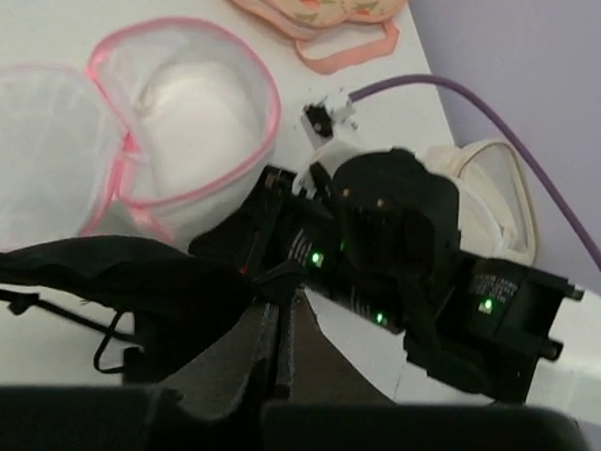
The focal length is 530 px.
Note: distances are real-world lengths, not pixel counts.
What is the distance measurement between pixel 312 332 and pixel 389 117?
61.5cm

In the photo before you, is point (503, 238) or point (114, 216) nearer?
point (114, 216)

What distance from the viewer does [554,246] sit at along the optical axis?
0.709 meters

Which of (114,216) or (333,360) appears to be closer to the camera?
(333,360)

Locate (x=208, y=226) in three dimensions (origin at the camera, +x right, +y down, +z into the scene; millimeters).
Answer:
(-72, 1, 419)

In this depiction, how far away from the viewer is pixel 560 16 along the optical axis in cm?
65.4

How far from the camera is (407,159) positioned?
318 mm

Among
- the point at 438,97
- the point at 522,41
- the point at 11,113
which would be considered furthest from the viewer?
the point at 438,97

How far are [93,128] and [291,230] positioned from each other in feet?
0.688

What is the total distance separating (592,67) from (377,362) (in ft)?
1.429

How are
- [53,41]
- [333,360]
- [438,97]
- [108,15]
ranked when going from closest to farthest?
[333,360], [53,41], [108,15], [438,97]

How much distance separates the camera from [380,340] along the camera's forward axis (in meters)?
0.582

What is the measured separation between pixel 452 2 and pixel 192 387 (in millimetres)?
815

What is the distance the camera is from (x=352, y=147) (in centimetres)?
39.2

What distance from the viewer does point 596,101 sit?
0.635 m

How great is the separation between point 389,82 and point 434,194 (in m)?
0.448

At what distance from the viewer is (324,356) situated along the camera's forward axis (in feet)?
0.308

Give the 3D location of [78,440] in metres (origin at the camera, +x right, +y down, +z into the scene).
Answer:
(-0.013, 0.013, 0.032)

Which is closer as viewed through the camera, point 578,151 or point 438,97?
point 578,151

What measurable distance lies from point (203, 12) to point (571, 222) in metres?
0.518

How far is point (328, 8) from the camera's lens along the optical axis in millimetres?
637

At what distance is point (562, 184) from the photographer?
68.6 cm

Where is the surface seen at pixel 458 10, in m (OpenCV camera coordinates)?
(0.229, -0.311, 0.767)
